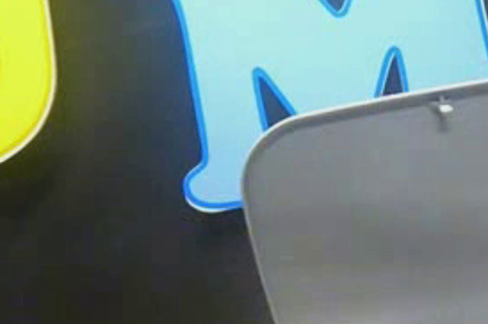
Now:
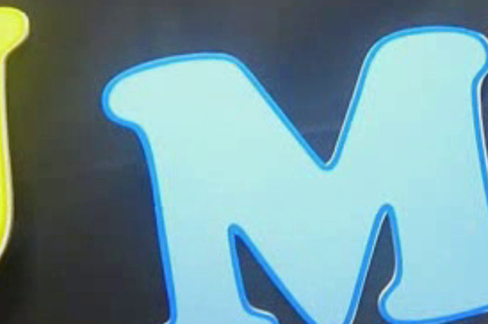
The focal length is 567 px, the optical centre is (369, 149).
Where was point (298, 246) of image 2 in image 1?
[315, 84]
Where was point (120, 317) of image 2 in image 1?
[156, 166]
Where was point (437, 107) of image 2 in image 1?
out of view
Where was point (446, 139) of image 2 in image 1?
out of view
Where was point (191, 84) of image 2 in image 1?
out of view
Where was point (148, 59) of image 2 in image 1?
out of view
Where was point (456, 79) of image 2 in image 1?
out of view
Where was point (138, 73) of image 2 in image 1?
out of view
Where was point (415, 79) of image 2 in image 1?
out of view
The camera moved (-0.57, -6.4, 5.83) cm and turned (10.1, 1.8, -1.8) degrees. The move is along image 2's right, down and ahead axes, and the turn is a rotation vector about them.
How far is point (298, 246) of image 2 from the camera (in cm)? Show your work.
In image 1: (315, 84)
Lens distortion: too large to triangulate
Depth ≈ 45.1 cm
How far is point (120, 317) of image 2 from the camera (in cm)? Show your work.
In image 1: (156, 166)
Lens distortion: too large to triangulate
Depth ≈ 42.8 cm
